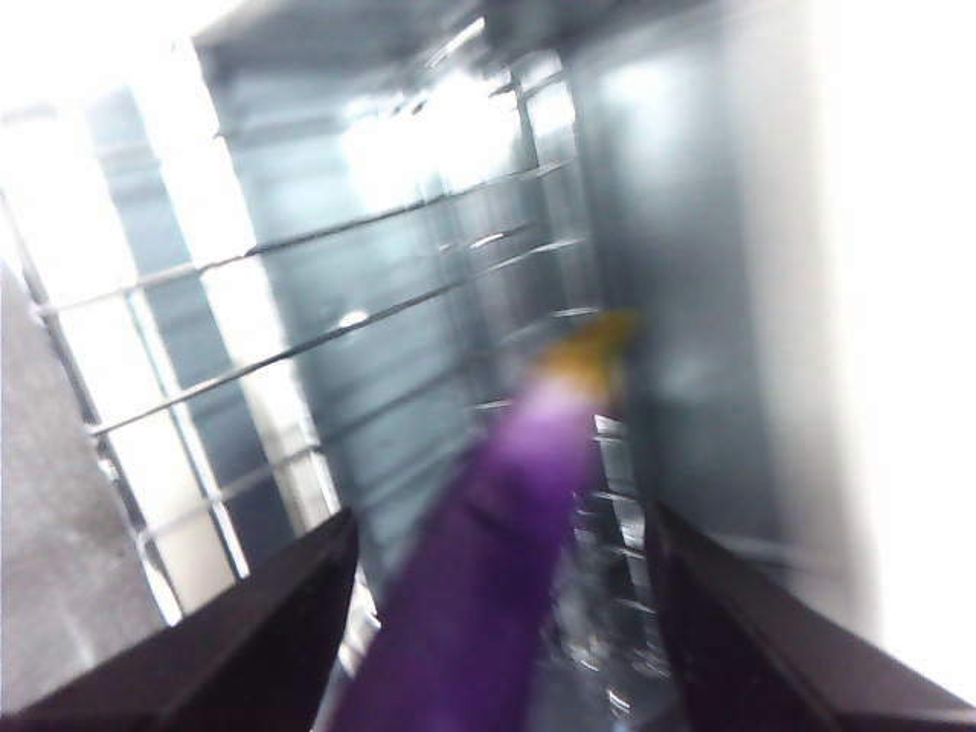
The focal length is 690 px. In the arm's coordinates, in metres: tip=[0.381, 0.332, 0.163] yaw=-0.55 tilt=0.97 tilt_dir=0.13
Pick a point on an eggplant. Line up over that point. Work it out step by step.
Eggplant: pixel (488, 565)
Where the gripper would land: (166, 507)
Error right in the picture ≈ 0.031 m
Error up in the picture ≈ -0.011 m
Picture right, in the arm's axes = (cos(yaw), sin(yaw)) = (cos(-0.55), sin(-0.55)) = (0.853, -0.523)
Picture up, in the arm's axes = (-sin(yaw), cos(yaw)) = (0.523, 0.853)
Move = error right × picture right + error up × picture up = 0.031 × (0.853, -0.523) + (-0.011) × (0.523, 0.853) = (0.021, -0.026) m
Goal = tip + move = (0.381, 0.332) + (0.021, -0.026) = (0.402, 0.306) m
Length of the move = √(0.021² + (-0.026)²) = 0.033 m
Already lined up (within 0.02 m)? 0.033 ≥ 0.02, so no
